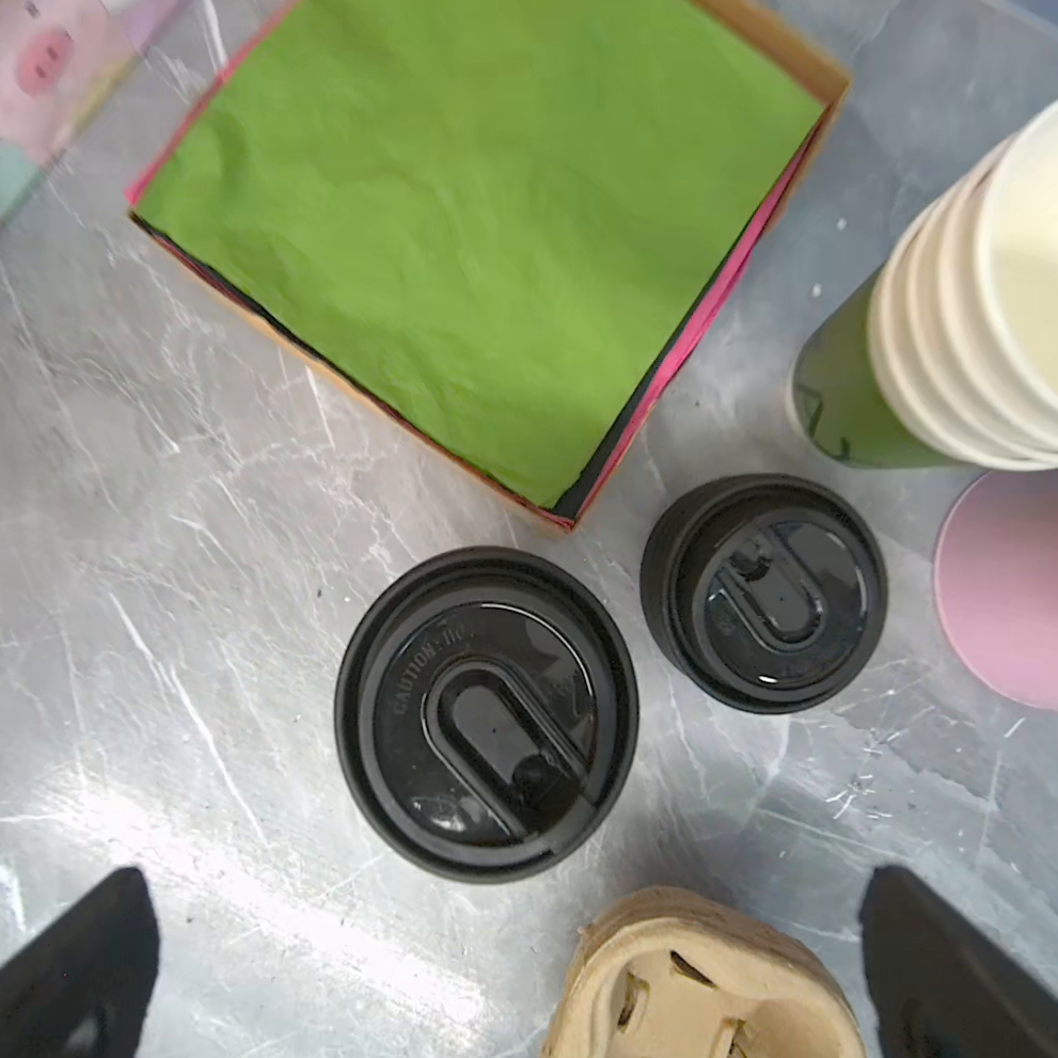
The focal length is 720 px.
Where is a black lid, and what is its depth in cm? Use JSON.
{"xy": [485, 715], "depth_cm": 19.7}
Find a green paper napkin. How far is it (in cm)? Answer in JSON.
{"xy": [478, 173], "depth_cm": 28.6}
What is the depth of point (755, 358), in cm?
33.1
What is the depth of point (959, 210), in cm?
18.9
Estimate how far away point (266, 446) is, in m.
0.33
